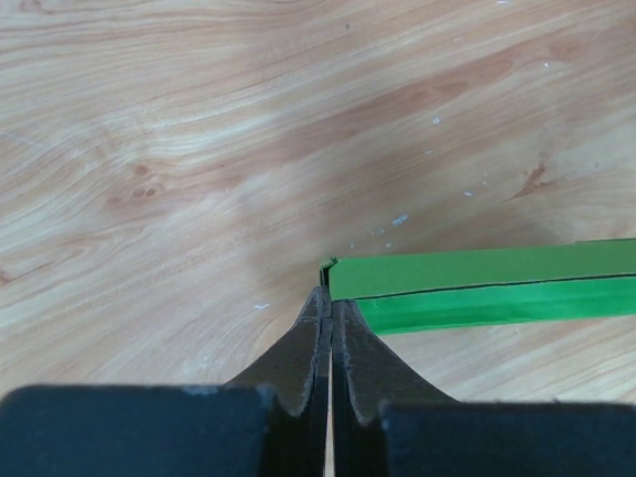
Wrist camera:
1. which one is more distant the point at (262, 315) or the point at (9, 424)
the point at (262, 315)
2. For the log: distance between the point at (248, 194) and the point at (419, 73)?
11 cm
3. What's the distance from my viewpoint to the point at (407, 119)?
24 cm
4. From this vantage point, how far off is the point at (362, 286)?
14 cm
